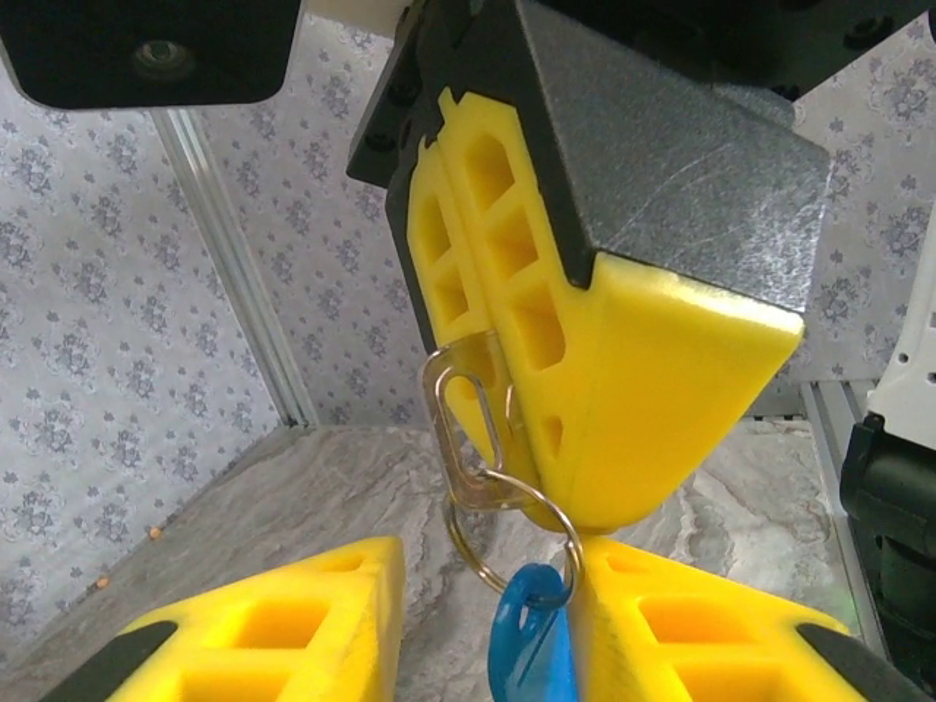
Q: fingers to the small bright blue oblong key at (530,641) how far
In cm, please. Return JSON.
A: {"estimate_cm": 1.4}
